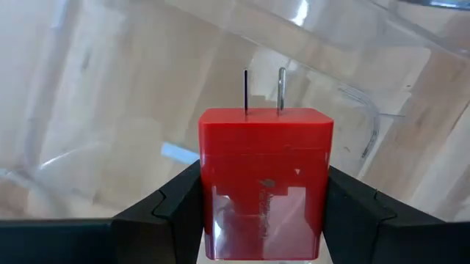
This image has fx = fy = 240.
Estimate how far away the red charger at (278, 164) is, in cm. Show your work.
Actual size ≈ 4.4 cm
Edges: (200, 164), (328, 164)
Size in the image = 328 - 200 = 128 px
Depth = focal length * actual size / size in the image = 240 * 4.4 / 128 = 8.2 cm
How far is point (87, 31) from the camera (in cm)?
14.7
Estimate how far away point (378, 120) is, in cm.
16.6
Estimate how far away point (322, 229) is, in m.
0.091
